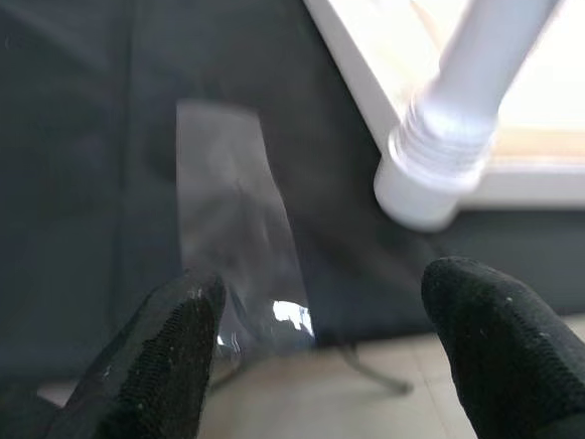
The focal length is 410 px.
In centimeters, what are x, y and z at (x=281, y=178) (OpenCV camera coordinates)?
(-0.8, -2.7, 27.3)

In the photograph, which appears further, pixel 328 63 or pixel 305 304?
pixel 328 63

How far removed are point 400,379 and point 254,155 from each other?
2.523ft

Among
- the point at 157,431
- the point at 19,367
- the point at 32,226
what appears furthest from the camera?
the point at 32,226

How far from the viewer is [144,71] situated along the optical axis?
0.338m

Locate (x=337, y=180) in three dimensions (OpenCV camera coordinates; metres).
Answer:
(0.031, -0.027, 0.281)

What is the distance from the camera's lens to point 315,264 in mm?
229

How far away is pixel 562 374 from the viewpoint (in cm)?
5.9

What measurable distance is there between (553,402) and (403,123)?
8.12 inches

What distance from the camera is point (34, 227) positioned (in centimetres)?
21.5

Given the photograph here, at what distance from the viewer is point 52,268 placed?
0.200 meters

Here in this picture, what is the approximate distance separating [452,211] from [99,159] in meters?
0.227

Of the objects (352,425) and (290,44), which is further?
(352,425)

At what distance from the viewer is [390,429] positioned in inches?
32.47

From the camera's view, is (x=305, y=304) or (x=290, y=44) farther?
(x=290, y=44)

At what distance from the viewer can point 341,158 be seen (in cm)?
29.9

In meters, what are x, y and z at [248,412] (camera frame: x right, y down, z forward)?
(-0.091, 0.394, 0.819)

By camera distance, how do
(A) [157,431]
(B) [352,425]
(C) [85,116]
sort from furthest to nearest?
(B) [352,425] → (C) [85,116] → (A) [157,431]

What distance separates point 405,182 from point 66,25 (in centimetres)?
34.1

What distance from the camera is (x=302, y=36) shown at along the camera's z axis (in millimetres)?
440

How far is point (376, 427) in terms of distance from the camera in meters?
0.825

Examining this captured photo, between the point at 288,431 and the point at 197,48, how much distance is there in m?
0.729

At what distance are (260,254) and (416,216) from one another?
0.101 m
